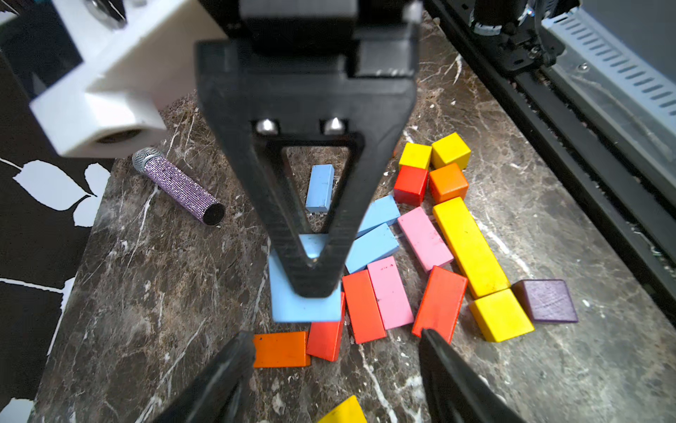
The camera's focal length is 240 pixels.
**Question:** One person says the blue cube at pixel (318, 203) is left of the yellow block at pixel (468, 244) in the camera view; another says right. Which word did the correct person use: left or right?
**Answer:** left

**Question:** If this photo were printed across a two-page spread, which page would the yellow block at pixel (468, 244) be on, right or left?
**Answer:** right

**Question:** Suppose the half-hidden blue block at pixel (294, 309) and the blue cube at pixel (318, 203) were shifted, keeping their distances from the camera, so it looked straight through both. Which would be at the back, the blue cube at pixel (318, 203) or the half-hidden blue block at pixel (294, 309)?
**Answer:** the blue cube

